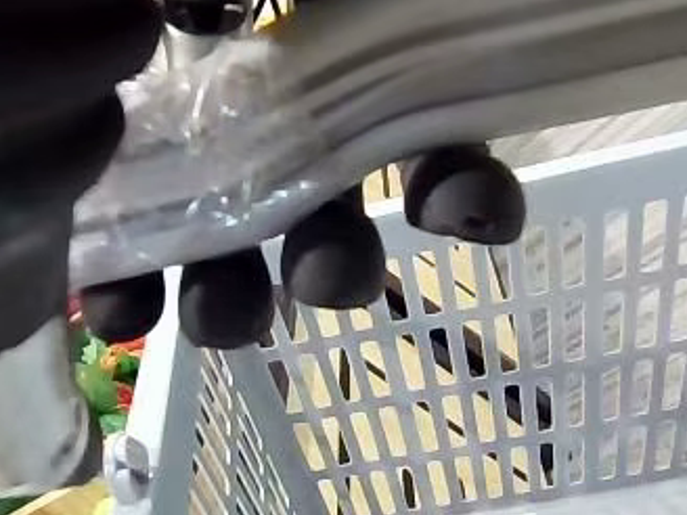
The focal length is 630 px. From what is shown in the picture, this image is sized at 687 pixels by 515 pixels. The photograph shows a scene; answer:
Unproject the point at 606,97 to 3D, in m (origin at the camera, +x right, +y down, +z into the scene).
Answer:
(0.033, -0.021, 0.091)

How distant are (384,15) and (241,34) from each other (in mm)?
20

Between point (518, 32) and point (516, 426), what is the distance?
31.4 cm

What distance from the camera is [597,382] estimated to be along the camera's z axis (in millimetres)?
341

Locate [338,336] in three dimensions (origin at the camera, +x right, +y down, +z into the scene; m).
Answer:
(-0.004, 0.040, 0.333)

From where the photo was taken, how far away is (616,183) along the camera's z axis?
296mm

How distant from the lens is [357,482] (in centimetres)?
37.6

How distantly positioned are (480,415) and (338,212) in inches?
10.89

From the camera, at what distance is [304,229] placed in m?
0.115

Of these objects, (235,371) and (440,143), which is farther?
(235,371)

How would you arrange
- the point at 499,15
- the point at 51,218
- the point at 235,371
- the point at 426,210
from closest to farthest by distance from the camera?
the point at 51,218 → the point at 499,15 → the point at 426,210 → the point at 235,371

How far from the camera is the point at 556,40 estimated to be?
8.3 cm

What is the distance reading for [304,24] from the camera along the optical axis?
8.4cm

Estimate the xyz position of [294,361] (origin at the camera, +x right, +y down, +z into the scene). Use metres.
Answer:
(-0.026, 0.054, 0.333)

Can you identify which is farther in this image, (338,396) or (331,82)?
(338,396)

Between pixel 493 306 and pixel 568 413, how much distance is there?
7.7cm

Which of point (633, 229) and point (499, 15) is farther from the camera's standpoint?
point (633, 229)

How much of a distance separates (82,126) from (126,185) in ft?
0.108

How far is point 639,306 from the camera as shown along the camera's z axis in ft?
1.079

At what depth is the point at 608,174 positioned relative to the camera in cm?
29.3

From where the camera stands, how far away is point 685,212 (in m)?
0.312

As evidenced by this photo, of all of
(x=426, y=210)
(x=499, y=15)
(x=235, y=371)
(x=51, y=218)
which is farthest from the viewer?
(x=235, y=371)
